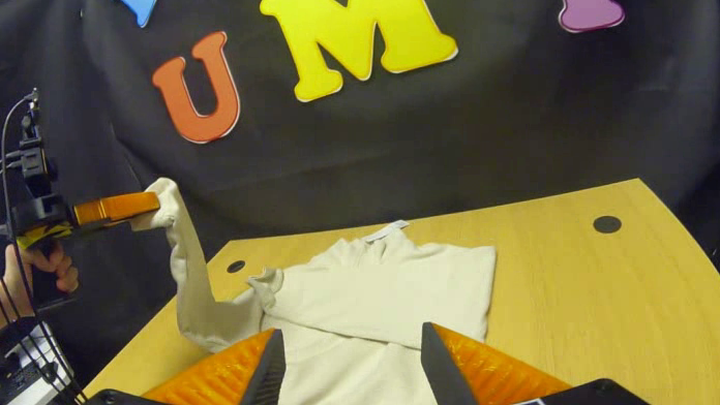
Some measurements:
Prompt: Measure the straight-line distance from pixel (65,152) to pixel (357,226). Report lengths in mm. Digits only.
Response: 1007

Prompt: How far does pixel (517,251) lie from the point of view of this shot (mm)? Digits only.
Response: 523

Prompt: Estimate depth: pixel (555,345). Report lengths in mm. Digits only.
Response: 318

